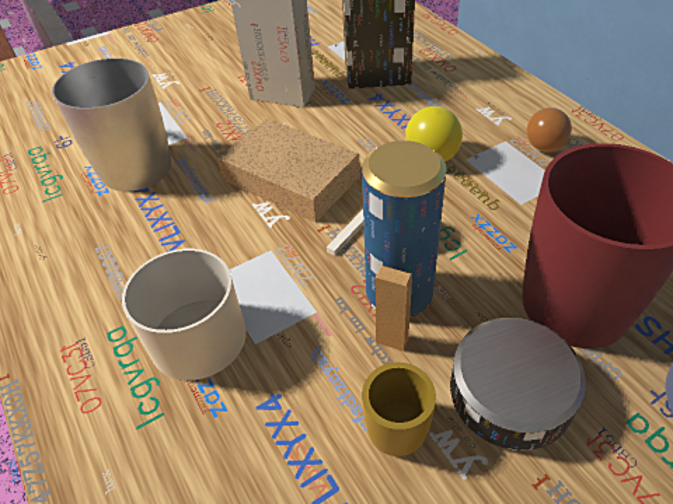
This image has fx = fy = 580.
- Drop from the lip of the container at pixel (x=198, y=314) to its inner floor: 5.8 centimetres
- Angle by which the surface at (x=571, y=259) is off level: 88 degrees
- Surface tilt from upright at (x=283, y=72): 0 degrees
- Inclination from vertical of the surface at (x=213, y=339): 1 degree
